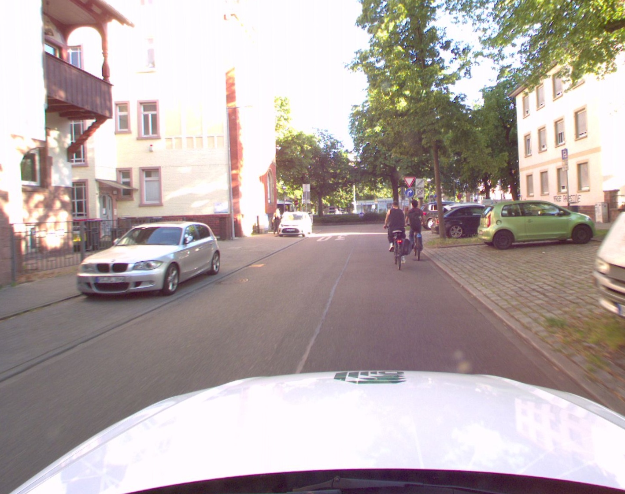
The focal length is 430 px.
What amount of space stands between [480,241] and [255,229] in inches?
679

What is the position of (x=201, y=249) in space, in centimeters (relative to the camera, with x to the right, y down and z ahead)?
(-252, 3, 1047)

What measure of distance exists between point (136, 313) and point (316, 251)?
9.15 meters

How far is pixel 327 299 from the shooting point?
738 centimetres

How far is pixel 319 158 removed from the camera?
47.6 metres

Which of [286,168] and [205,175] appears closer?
[205,175]

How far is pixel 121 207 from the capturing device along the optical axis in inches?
1067

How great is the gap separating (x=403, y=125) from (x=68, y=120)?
41.0 ft

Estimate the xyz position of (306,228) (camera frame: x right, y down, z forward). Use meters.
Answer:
(-0.23, -1.20, 26.57)

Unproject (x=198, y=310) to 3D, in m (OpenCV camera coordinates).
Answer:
(-1.83, 1.01, 7.50)

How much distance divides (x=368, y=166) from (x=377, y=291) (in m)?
36.5

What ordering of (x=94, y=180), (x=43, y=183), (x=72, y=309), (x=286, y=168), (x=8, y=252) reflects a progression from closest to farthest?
(x=72, y=309) < (x=8, y=252) < (x=43, y=183) < (x=94, y=180) < (x=286, y=168)

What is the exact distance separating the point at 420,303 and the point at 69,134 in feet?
51.7

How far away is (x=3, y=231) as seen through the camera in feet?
32.5

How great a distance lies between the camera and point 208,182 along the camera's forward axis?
2621 centimetres

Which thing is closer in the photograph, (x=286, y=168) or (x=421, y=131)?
(x=421, y=131)

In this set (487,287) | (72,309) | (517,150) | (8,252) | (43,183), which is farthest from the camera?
(517,150)

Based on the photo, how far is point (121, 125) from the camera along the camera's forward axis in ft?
91.5

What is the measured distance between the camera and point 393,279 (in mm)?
9309

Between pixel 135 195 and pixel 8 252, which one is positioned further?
pixel 135 195

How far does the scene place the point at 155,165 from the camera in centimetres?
2662

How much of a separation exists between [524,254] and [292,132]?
28338mm

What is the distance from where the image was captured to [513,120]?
34065mm
